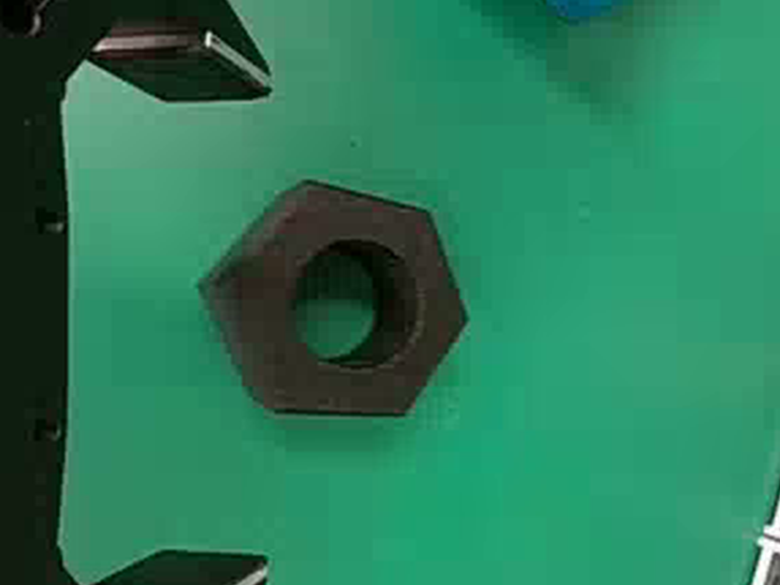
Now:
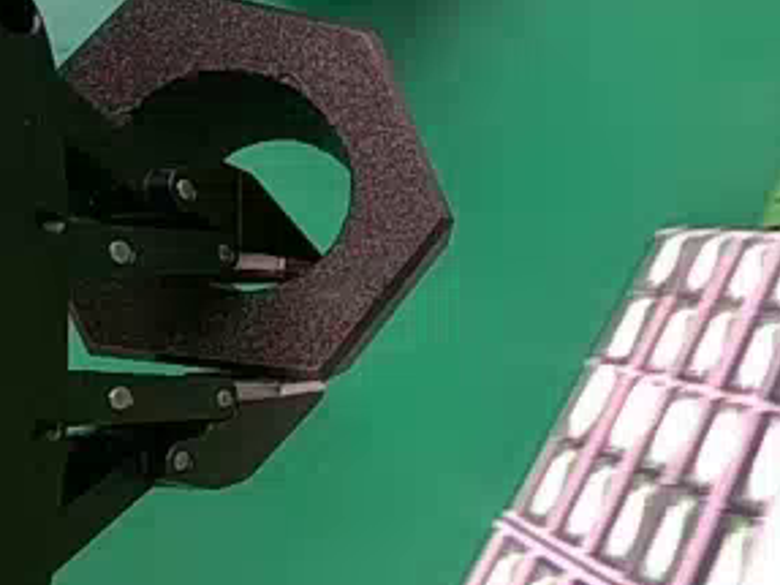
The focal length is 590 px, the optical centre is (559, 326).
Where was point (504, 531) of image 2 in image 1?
[770, 549]
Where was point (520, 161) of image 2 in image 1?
[734, 158]
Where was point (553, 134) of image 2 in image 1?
[758, 121]
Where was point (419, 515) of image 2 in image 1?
[696, 548]
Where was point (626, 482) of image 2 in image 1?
out of view
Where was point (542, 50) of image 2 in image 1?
[738, 32]
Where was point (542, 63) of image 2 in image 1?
[740, 47]
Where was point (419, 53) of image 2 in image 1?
[639, 64]
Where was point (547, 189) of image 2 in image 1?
[760, 180]
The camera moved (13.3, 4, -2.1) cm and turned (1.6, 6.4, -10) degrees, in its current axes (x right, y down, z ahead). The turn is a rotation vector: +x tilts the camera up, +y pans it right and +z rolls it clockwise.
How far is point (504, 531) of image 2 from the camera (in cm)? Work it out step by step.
In image 1: (770, 549)
Lens distortion: small
Corrected for the turn = (770, 549) rotated by (-1.6, -6.4, 10) degrees = (659, 588)
Parallax in x = 659 - 504 = 155 px
Pixels from centre = 659 - 559 = 100 px
Depth = (focal length * move right - pixels from centre * move ahead) / parallax = (590 * 13.3 - 100 * (-2.1)) / 155 = (7847 - (-210)) / 155 = 8057 / 155 = 52.0 cm
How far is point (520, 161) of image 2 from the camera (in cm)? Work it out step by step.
In image 1: (734, 158)
Lens distortion: small
Corrected for the turn = (734, 158) rotated by (-1.6, -6.4, 10) degrees = (688, 206)
Parallax in x = 688 - 520 = 168 px
Pixels from centre = 688 - 559 = 129 px
Depth = (focal length * move right - pixels from centre * move ahead) / parallax = (590 * 13.3 - 129 * (-2.1)) / 168 = (7847 - (-270.9)) / 168 = 8117.9 / 168 = 48.3 cm
